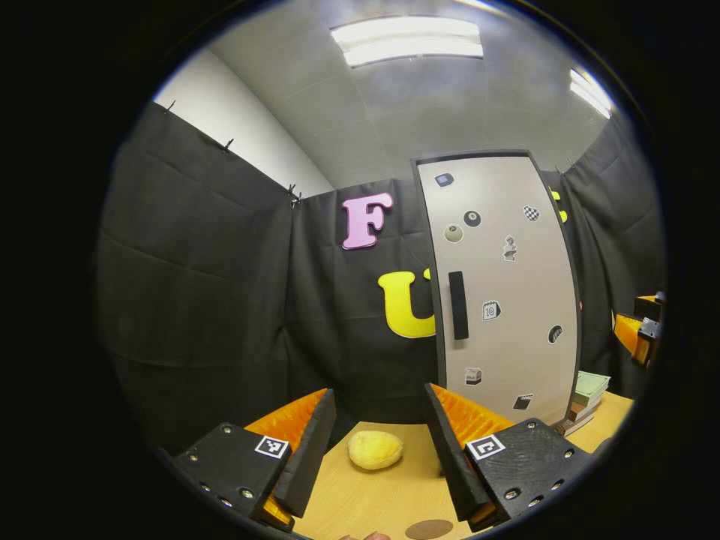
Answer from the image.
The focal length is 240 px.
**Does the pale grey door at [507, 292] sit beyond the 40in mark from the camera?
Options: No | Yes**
No

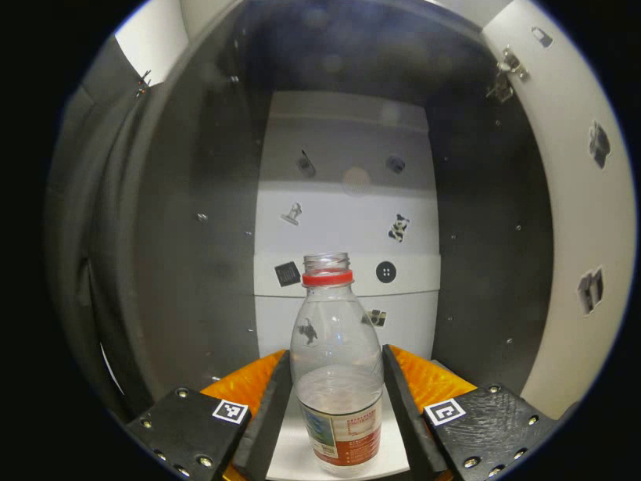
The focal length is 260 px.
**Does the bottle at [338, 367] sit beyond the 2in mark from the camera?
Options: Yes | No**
Yes

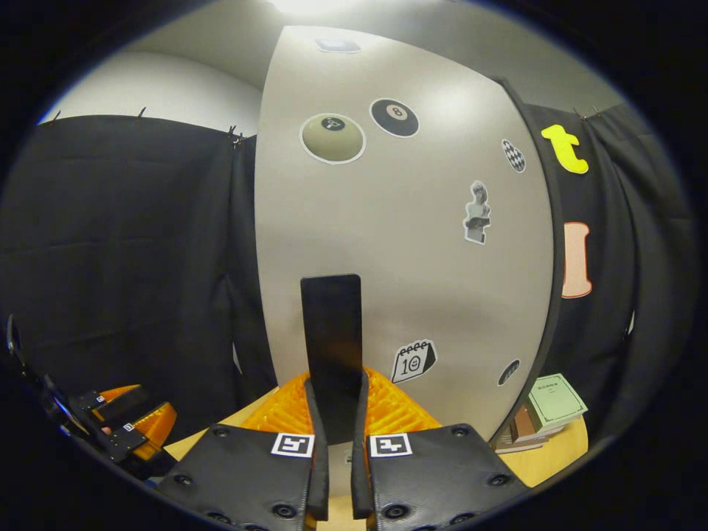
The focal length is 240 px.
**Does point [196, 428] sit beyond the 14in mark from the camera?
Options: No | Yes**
Yes

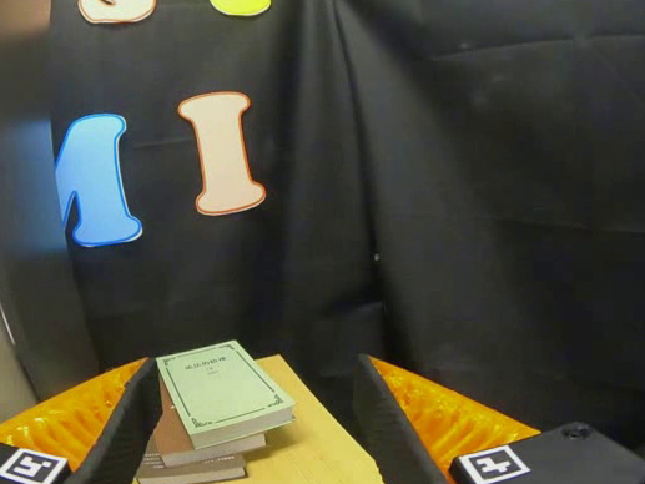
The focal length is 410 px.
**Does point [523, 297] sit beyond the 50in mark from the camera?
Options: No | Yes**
No

